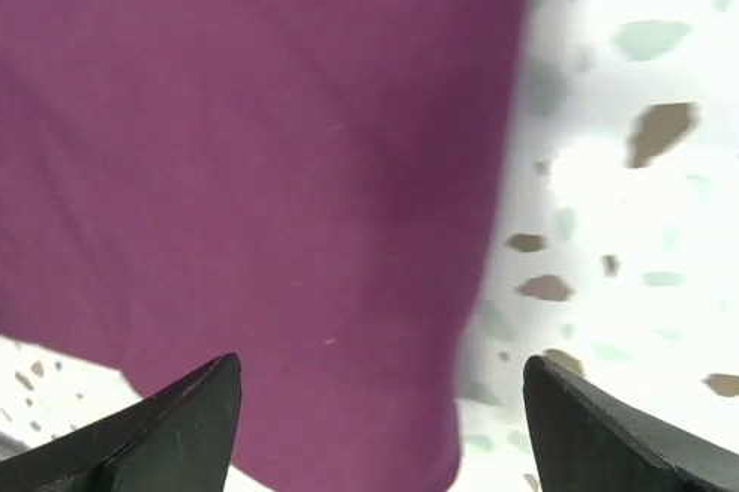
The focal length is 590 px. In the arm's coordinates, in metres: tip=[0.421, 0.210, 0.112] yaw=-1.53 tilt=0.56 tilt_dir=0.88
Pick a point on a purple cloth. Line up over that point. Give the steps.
Purple cloth: at (192, 144)
Going straight down, the gripper lands at: (466, 261)
Offset right in the image ≈ -0.097 m
Offset up in the image ≈ 0.034 m
Image right, in the arm's axes = (cos(yaw), sin(yaw)) = (cos(-1.53), sin(-1.53)) = (0.041, -0.999)
Image up, in the arm's axes = (-sin(yaw), cos(yaw)) = (0.999, 0.041)
Move = offset right * image right + offset up * image up = -0.097 * (0.041, -0.999) + 0.034 * (0.999, 0.041) = (0.030, 0.098) m
Target = tip + move = (0.421, 0.210) + (0.030, 0.098) = (0.451, 0.308) m
Length of the move = sqrt(0.030^2 + 0.098^2) = 0.102 m
Lined up already (within 0.02 m)? 0.102 >= 0.02, so no
